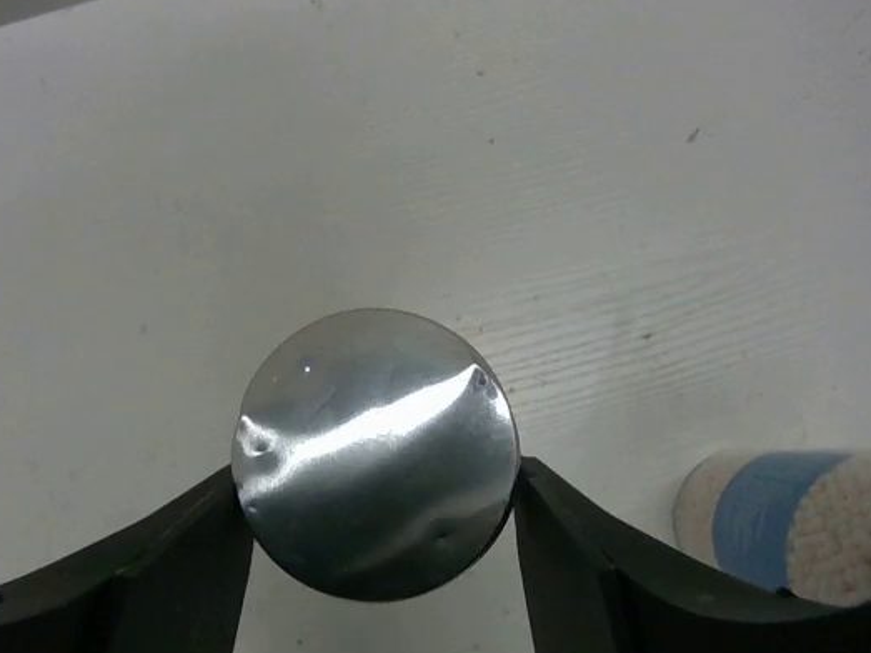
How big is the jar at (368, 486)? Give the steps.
Real size ≈ 5.7 cm
Opposite edges: (344, 597), (406, 312)
Apparent size = √((406 − 344)² + (597 − 312)²) = 292 px
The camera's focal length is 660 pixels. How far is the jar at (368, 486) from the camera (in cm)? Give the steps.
Distance = focal length × real size ÷ apparent size = 660 × 5.7 ÷ 292 = 12.9 cm
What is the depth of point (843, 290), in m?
0.271
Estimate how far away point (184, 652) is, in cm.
9.9
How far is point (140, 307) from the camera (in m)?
0.291
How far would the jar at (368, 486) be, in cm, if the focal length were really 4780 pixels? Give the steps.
Distance = focal length × real size ÷ apparent size = 4780 × 5.7 ÷ 292 = 93.3 cm
